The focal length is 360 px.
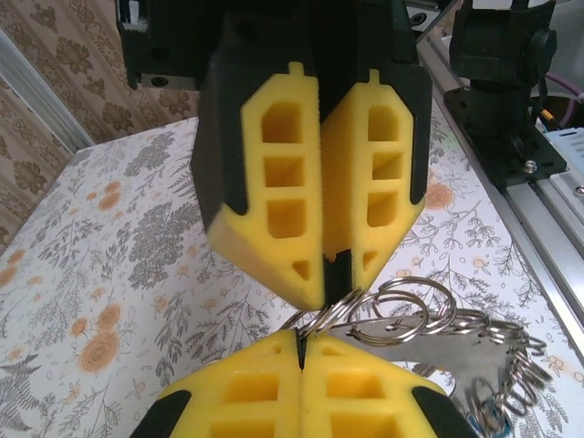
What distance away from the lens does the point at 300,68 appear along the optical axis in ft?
0.288

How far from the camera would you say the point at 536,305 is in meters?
0.285

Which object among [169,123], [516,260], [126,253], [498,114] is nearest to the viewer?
[516,260]

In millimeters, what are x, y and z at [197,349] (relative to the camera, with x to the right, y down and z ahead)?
(-95, 127, 346)

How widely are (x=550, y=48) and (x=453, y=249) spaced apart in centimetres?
20.8

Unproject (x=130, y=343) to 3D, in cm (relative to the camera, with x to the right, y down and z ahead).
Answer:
(-17.5, 13.1, 37.4)

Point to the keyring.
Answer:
(358, 308)

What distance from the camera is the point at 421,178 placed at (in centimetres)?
10.5

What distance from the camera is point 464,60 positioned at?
14.16 inches

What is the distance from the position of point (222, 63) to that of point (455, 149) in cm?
41.7

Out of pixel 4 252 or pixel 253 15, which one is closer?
pixel 253 15

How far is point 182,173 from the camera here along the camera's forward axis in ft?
1.892

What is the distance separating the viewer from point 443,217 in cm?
37.0

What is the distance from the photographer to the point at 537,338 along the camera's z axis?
26.7 cm

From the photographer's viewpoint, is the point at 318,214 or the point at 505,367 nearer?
the point at 318,214

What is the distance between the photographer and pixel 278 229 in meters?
0.096

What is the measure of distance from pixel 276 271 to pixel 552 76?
0.526 metres

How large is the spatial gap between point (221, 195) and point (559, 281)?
12.70 inches
